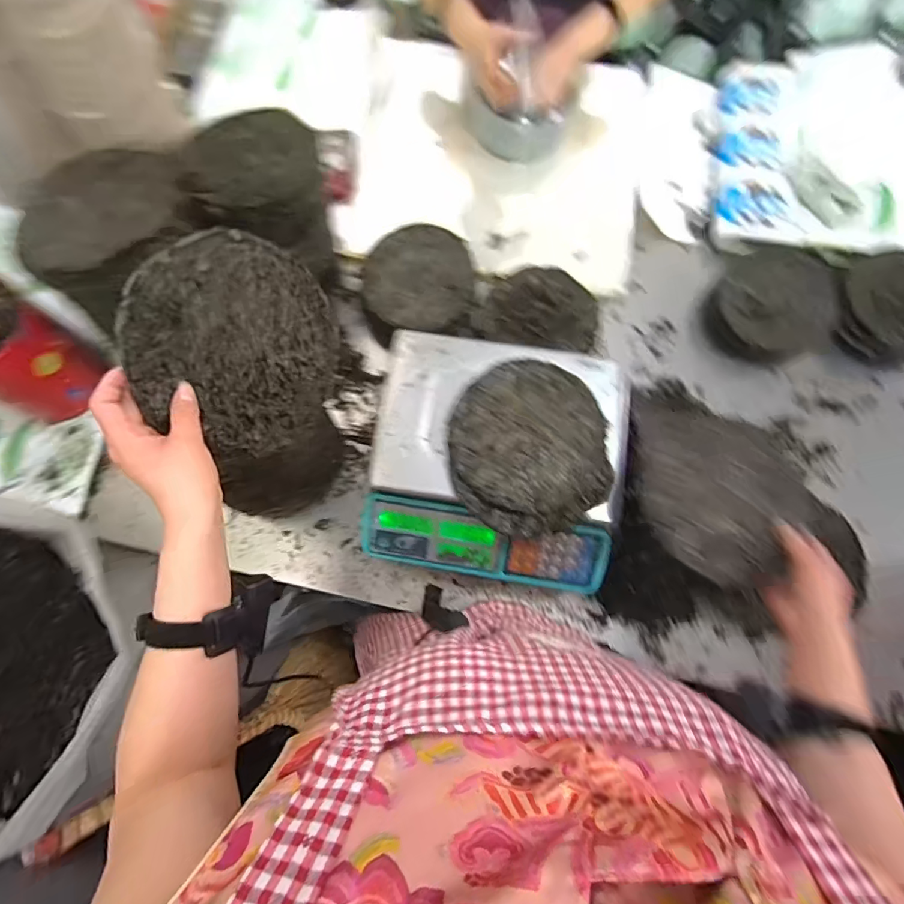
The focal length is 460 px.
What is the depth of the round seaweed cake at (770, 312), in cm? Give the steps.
Edges: (700, 307), (840, 307)
Physical size ≈ 24.5 cm
Size in the image = 840 - 700 = 140 px
Distance = focal length · physical size / size in the image = 460 · 24.5 / 140 = 80.5 cm
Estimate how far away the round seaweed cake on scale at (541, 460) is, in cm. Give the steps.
Edges: (530, 359), (530, 539)
Physical size ≈ 22.9 cm
Size in the image = 539 - 359 = 180 px
Distance = focal length · physical size / size in the image = 460 · 22.9 / 180 = 58.5 cm
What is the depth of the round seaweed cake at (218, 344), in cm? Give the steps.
Edges: (223, 227), (223, 460)
Physical size ≈ 21.5 cm
Size in the image = 460 - 227 = 233 px
Distance = focal length · physical size / size in the image = 460 · 21.5 / 233 = 42.4 cm
